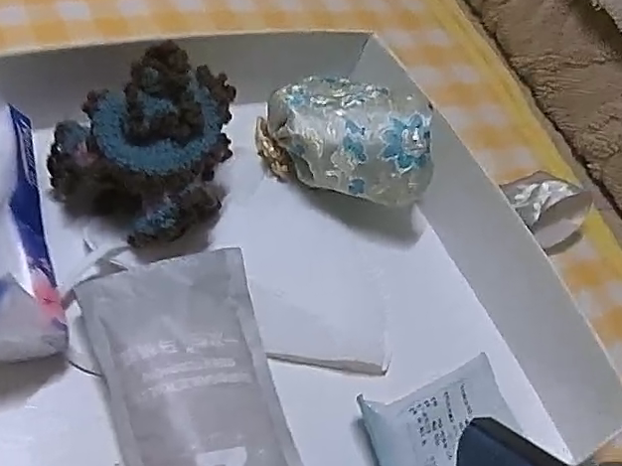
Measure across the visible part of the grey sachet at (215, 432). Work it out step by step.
Actual span ~ 6.7 cm
Opposite edges: (121, 456), (284, 416)
Span in the image = sqrt((284 - 121)**2 + (456 - 416)**2) = 168 px
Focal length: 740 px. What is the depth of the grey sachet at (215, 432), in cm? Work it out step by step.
Depth = focal length * actual span / span in the image = 740 * 6.7 / 168 = 29.5 cm
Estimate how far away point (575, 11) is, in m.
0.503
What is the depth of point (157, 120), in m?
0.325
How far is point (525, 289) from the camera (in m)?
0.358
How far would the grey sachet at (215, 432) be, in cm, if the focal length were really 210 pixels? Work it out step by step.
Depth = focal length * actual span / span in the image = 210 * 6.7 / 168 = 8.4 cm
